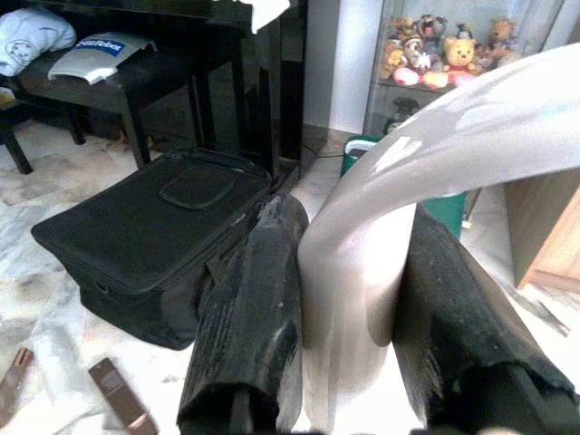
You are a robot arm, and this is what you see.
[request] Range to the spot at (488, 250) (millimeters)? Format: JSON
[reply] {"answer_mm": 1059}
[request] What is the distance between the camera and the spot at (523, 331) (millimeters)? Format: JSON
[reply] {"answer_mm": 62}
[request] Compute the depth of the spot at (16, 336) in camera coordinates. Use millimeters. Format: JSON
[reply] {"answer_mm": 868}
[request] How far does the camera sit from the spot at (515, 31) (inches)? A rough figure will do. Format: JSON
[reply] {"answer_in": 39}
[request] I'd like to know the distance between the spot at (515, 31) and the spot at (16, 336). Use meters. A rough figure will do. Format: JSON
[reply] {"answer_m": 1.48}
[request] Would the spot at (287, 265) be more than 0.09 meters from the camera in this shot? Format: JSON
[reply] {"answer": false}
